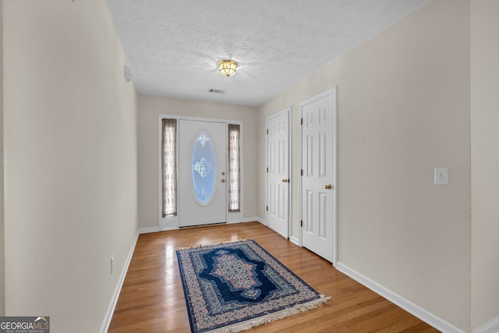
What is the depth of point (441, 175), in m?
1.676
